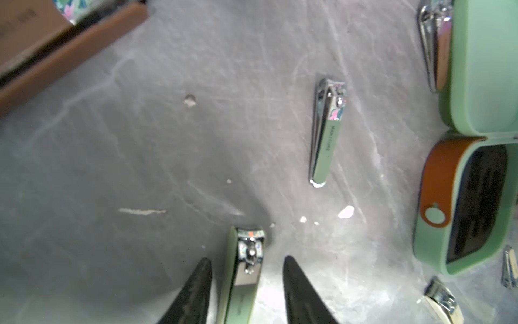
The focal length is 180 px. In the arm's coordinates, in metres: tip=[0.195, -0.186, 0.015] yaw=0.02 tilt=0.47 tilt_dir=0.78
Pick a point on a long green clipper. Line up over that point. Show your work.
Long green clipper: pixel (326, 132)
Spot straight below the gripper: (250, 265)
Error right in the image: about 0.047 m
Error up in the image: about 0.065 m
Image right, in the arm's axes = (cos(yaw), sin(yaw)) = (cos(0.02), sin(0.02)) = (1.000, 0.020)
Image up, in the arm's axes = (-sin(yaw), cos(yaw)) = (-0.020, 1.000)
Move = error right * image right + error up * image up = 0.047 * (1.000, 0.020) + 0.065 * (-0.020, 1.000) = (0.046, 0.066) m
Target = tip + move = (0.195, -0.186) + (0.046, 0.066) = (0.241, -0.120) m
Distance to move = sqrt(0.046^2 + 0.066^2) = 0.080 m
Lined up before the move (within 0.02 m)? 0.080 >= 0.02, so no
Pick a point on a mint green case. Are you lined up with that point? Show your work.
Mint green case: pixel (428, 246)
Spot straight below the gripper: (250, 265)
Error right in the image: about 0.154 m
Error up in the image: about -0.021 m, ignoring height (the point only appears above the landing spot because of the viewpoint)
Image right, in the arm's axes = (cos(yaw), sin(yaw)) = (cos(0.02), sin(0.02)) = (1.000, 0.020)
Image up, in the arm's axes = (-sin(yaw), cos(yaw)) = (-0.020, 1.000)
Move = error right * image right + error up * image up = 0.154 * (1.000, 0.020) + (-0.021) * (-0.020, 1.000) = (0.154, -0.018) m
Target = tip + move = (0.195, -0.186) + (0.154, -0.018) = (0.349, -0.204) m
Distance to move = sqrt(0.154^2 + (-0.018)^2) = 0.155 m
Lined up (within 0.02 m)? 0.155 >= 0.02, so no
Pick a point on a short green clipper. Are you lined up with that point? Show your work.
Short green clipper: pixel (245, 277)
Spot straight below the gripper: (250, 265)
Error right in the image: about -0.004 m
Error up in the image: about -0.005 m
Image right, in the arm's axes = (cos(yaw), sin(yaw)) = (cos(0.02), sin(0.02)) = (1.000, 0.020)
Image up, in the arm's axes = (-sin(yaw), cos(yaw)) = (-0.020, 1.000)
Move = error right * image right + error up * image up = -0.004 * (1.000, 0.020) + (-0.005) * (-0.020, 1.000) = (-0.004, -0.005) m
Target = tip + move = (0.195, -0.186) + (-0.004, -0.005) = (0.191, -0.191) m
Distance to move = sqrt((-0.004)^2 + (-0.005)^2) = 0.006 m
Lined up (within 0.02 m)? 0.006 < 0.02, so yes
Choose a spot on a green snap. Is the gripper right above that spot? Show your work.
Green snap: pixel (435, 216)
Spot straight below the gripper: (250, 265)
Error right in the image: about 0.151 m
Error up in the image: about 0.004 m
Image right, in the arm's axes = (cos(yaw), sin(yaw)) = (cos(0.02), sin(0.02)) = (1.000, 0.020)
Image up, in the arm's axes = (-sin(yaw), cos(yaw)) = (-0.020, 1.000)
Move = error right * image right + error up * image up = 0.151 * (1.000, 0.020) + 0.004 * (-0.020, 1.000) = (0.151, 0.007) m
Target = tip + move = (0.195, -0.186) + (0.151, 0.007) = (0.346, -0.179) m
Distance to move = sqrt(0.151^2 + 0.007^2) = 0.151 m
Lined up (within 0.02 m)? 0.151 >= 0.02, so no
